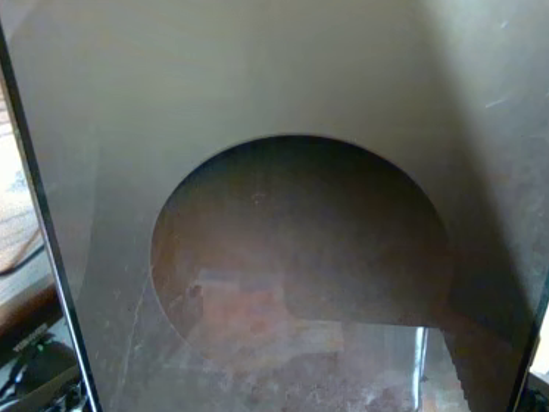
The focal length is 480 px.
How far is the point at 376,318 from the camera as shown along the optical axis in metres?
0.07

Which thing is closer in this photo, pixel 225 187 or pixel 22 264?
pixel 225 187

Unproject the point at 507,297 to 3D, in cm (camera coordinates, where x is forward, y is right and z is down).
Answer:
(7.2, 3.6, 1.4)

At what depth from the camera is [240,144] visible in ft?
0.21

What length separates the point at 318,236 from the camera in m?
0.07

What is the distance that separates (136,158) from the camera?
0.07 metres

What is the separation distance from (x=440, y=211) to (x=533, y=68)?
0.02 meters

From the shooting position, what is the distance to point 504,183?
64 mm

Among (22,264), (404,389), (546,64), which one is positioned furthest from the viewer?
(22,264)

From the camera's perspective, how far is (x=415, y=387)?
0.265 ft

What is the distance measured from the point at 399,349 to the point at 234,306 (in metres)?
0.03

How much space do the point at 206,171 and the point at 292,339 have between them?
0.03 meters

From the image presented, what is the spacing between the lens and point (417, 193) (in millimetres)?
66

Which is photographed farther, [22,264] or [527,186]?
[22,264]

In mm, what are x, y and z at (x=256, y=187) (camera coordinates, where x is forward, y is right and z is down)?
(68, -2, -3)

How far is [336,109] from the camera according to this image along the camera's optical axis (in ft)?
0.20

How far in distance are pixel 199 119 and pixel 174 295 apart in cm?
2.9

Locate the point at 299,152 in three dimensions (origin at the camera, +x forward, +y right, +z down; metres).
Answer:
(0.065, 0.003, -0.007)

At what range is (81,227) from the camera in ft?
0.24

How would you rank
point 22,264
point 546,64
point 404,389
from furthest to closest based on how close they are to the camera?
point 22,264 → point 404,389 → point 546,64
